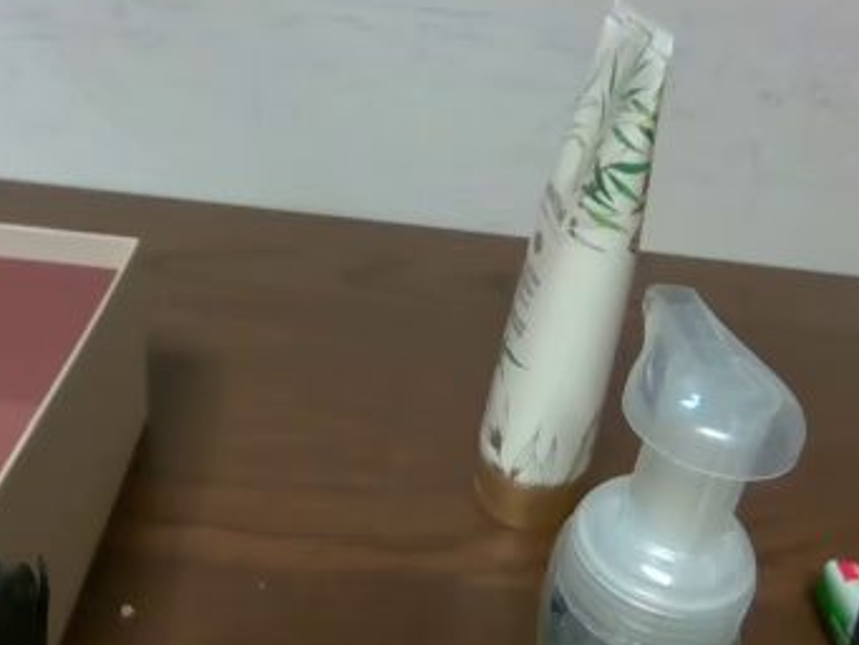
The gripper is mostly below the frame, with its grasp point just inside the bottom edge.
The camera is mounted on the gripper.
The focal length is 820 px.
- Looking at this photo, what's the depth of the white leaf-printed tube?
- 0.289 m
- How much lateral travel brings the tool tip in line with the white leaf-printed tube?
- 0.044 m right
